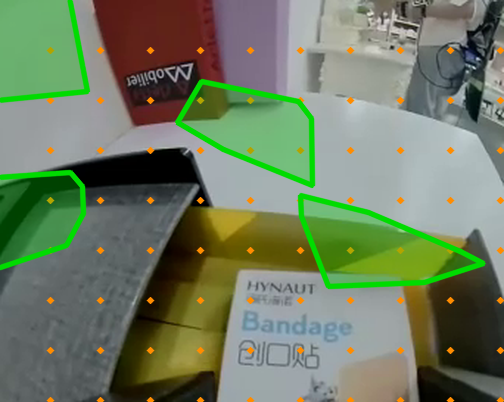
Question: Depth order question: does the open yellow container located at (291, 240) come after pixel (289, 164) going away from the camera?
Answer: no

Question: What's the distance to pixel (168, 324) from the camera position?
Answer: approx. 12 centimeters

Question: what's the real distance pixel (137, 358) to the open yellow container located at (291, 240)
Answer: approx. 11 centimeters

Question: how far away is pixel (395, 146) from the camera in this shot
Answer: approx. 24 centimeters

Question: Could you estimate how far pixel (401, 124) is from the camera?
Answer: approx. 29 centimeters

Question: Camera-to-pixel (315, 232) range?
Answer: approx. 11 centimeters

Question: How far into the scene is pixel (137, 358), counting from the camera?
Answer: approx. 11 centimeters

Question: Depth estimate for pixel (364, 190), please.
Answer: approx. 18 centimeters

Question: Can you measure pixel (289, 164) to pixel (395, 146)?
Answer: approx. 13 centimeters

